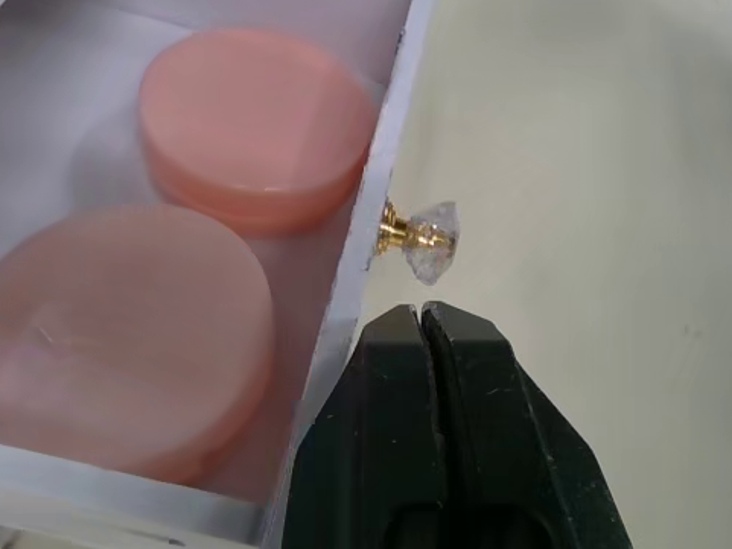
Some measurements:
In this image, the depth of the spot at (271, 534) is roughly 2.8 inches.
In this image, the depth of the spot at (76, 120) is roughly 5.8 inches.
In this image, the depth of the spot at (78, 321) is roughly 4.0 inches.
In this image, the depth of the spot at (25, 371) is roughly 3.8 inches.
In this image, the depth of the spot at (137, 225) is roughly 4.5 inches.
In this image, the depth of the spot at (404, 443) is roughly 2.4 inches.
